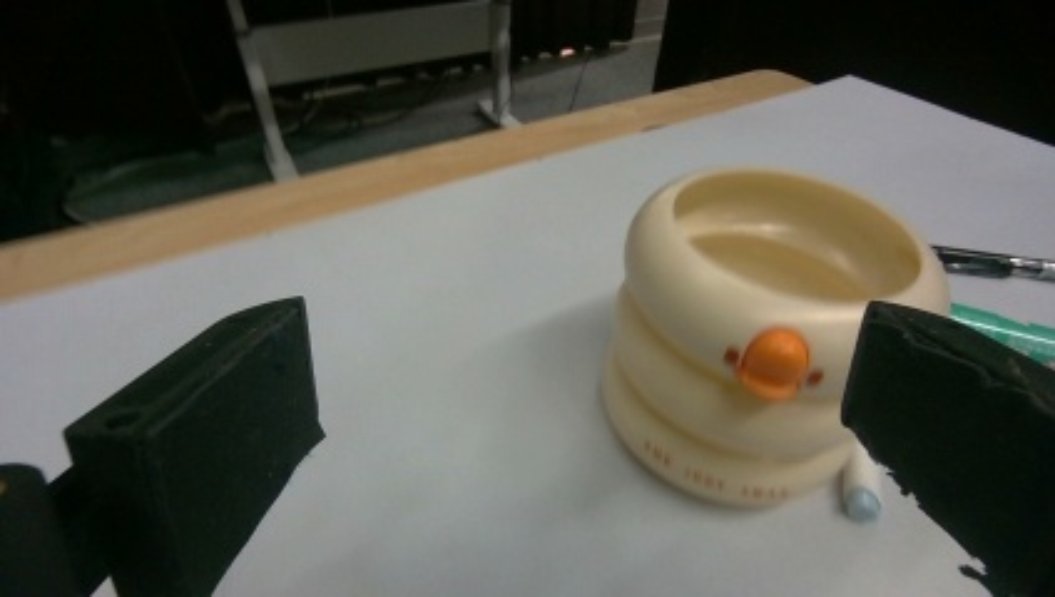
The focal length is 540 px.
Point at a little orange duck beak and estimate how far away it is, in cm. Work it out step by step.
Location: (775, 364)
Opposite edges: (759, 396), (791, 331)
Apparent size = sqrt((791 - 759)^2 + (396 - 331)^2) = 72 px
Actual size ≈ 2.0 cm
Depth = focal length * actual size / apparent size = 540 * 2.0 / 72 = 15.0 cm
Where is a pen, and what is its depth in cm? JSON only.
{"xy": [969, 262], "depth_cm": 32.2}
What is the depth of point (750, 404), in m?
0.167
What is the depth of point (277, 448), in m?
0.077
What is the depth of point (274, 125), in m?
1.524
